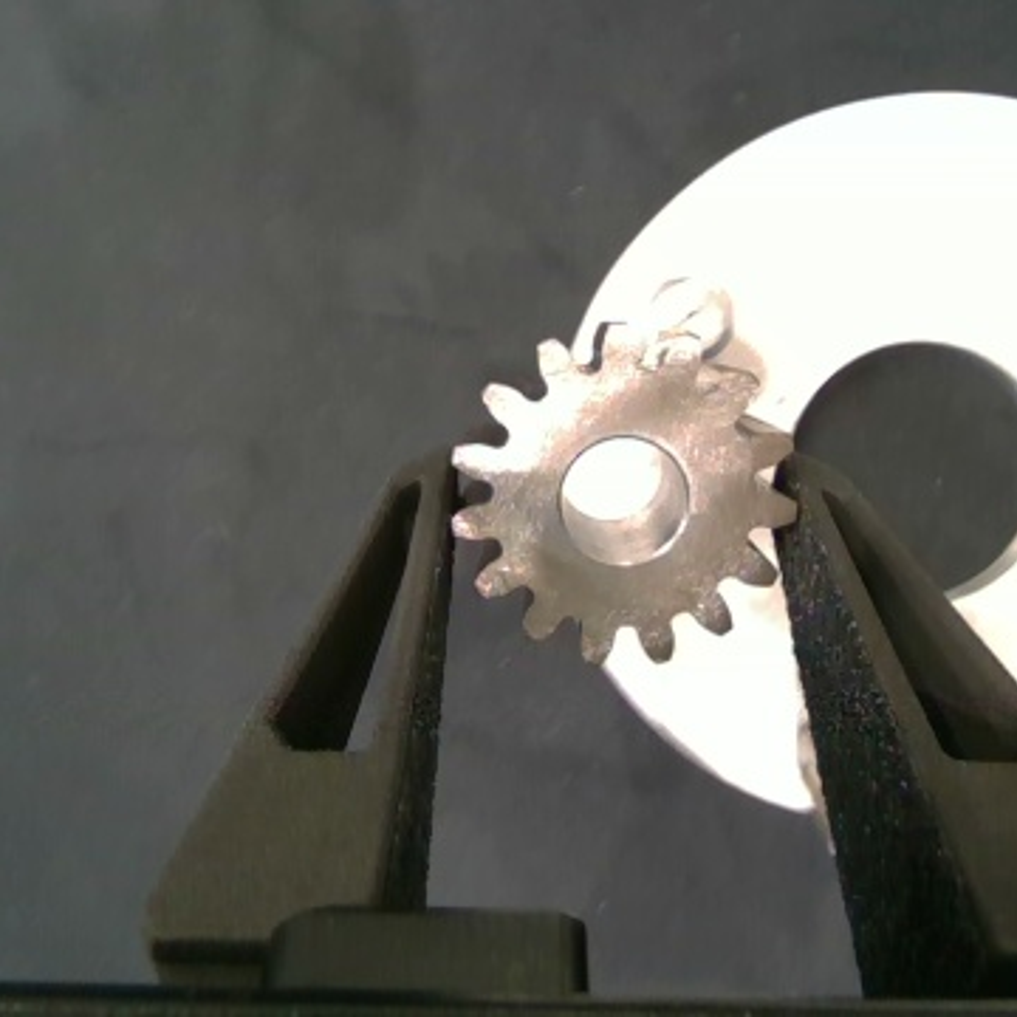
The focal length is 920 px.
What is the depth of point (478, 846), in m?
0.19
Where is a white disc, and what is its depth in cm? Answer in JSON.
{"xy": [953, 221], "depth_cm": 16.4}
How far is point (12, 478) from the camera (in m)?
0.19
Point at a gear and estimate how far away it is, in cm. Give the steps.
Position in the image: (622, 566)
Edges: (574, 614), (684, 345)
Apparent size = sqrt((684 - 574)**2 + (614 - 345)**2) = 291 px
True size ~ 3.5 cm
Distance from the camera = focal length * true size / apparent size = 920 * 3.5 / 291 = 11.1 cm
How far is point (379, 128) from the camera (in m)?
0.17
